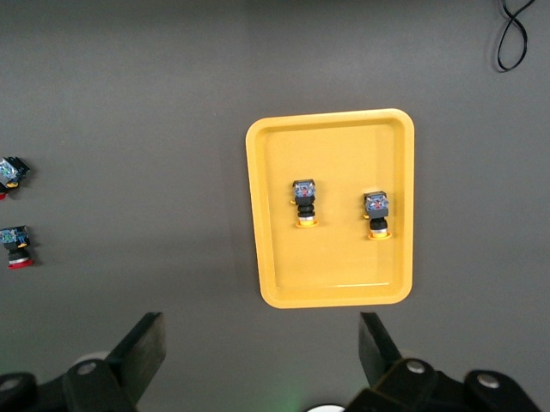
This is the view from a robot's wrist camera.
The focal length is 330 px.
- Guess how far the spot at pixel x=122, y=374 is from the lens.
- Roughly 0.113 metres
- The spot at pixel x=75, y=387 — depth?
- Roughly 0.096 metres
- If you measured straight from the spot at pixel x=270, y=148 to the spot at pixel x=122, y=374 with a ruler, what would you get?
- Roughly 0.478 metres
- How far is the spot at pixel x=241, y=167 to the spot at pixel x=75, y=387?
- Roughly 0.496 metres
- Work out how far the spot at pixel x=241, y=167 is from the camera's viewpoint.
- Roughly 0.577 metres
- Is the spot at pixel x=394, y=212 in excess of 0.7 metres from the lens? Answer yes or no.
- No
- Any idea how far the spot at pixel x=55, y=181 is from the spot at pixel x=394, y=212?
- Roughly 0.613 metres
